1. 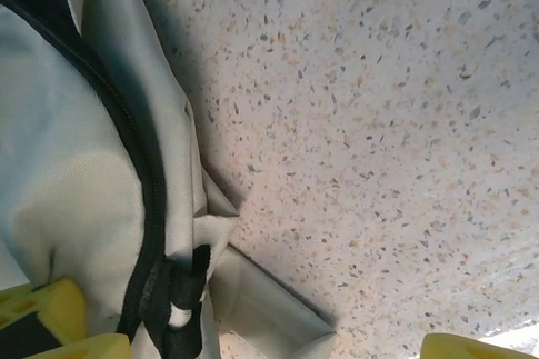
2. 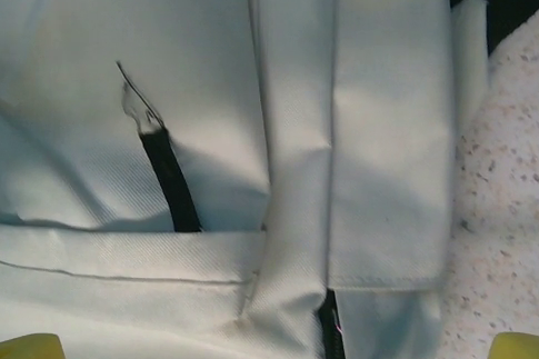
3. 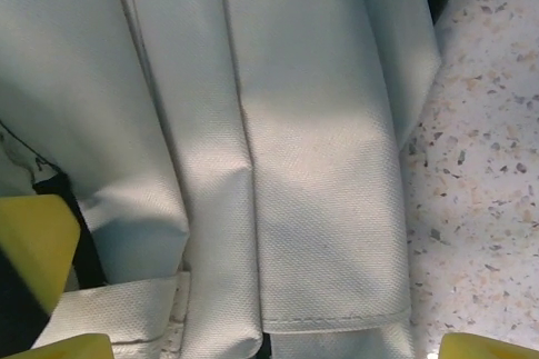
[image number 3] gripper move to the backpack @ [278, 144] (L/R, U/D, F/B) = Right by 1 mm, up by 25 mm and forward by 62 mm
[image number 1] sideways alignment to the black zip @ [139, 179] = Left by 55 mm
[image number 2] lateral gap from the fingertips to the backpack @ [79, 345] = Left by 98 mm
